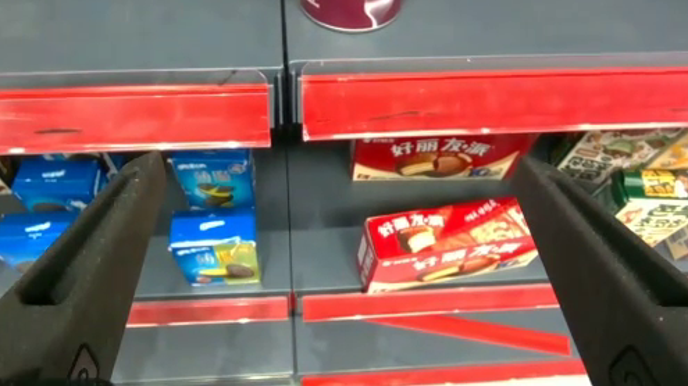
[request] Between the spot at (99, 10) and the spot at (453, 324), what's closest to the camera? Use a full sentence.
[reply] In this photo, of the spot at (99, 10) and the spot at (453, 324), the one closer to the camera is the spot at (99, 10).
[request] Between the spot at (453, 324) and the spot at (364, 343), how far is it, in millimetres? Reply in plain English.
[reply] Straight-line distance, the spot at (364, 343) to the spot at (453, 324): 175 millimetres.
[request] How far off is the spot at (46, 281) from whoever took this picture, in millimetres? Use a full sentence.
[reply] The depth of the spot at (46, 281) is 76 millimetres.
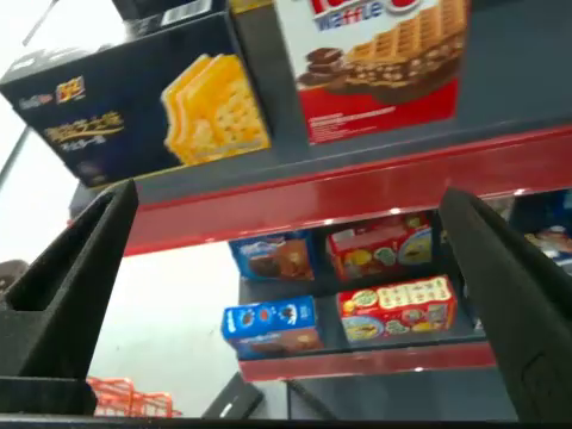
[request] Between the spot at (8, 390) and the spot at (182, 349), what's closest to the camera? Use a full sentence.
[reply] In this photo, of the spot at (8, 390) and the spot at (182, 349), the one closer to the camera is the spot at (8, 390).
[request] Between the spot at (248, 393) and the spot at (182, 349), how far is it, in millimetres? Reply in plain English.
[reply] Straight-line distance, the spot at (182, 349) to the spot at (248, 393): 274 millimetres.
[request] How far off is the spot at (352, 305) from whoever took this picture, in millimetres? Use a full sentence.
[reply] The depth of the spot at (352, 305) is 560 millimetres.
